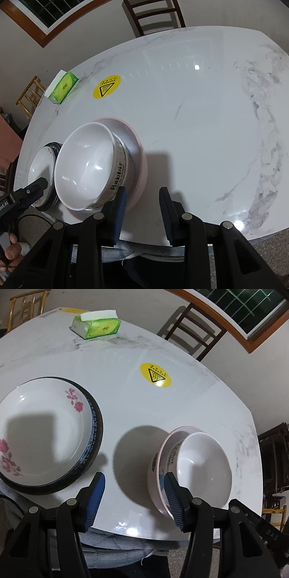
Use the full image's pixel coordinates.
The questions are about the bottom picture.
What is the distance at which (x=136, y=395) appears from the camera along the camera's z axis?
0.293 m

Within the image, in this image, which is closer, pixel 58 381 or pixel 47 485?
pixel 47 485

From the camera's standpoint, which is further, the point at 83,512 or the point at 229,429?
the point at 229,429

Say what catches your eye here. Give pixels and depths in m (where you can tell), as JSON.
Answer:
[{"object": "white floral plate", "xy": [40, 431], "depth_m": 0.171}, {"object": "pink bowl", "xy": [161, 449]}, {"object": "white bowl", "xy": [202, 469], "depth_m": 0.203}, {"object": "green tissue box", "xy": [98, 325], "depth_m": 0.292}, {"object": "white marble table", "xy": [136, 355], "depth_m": 0.362}, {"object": "yellow warning sticker", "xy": [155, 374], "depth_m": 0.357}]

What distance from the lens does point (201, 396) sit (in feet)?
1.389

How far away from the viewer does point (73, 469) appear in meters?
0.147

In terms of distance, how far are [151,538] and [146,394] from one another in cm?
30.0

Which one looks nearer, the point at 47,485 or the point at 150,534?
the point at 47,485

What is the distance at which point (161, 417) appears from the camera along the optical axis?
298mm

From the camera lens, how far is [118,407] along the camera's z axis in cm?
25.9

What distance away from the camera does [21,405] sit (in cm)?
15.9

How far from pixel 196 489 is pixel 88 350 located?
0.400m

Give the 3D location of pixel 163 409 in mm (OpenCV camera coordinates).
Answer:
(43, -54, 310)

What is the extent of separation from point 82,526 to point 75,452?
0.441 feet

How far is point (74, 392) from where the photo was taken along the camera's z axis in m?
0.192

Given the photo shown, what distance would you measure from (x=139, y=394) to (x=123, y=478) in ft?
0.608

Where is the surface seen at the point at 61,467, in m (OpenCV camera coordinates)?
(-0.103, 0.043, 0.144)

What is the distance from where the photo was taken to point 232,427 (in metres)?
0.452
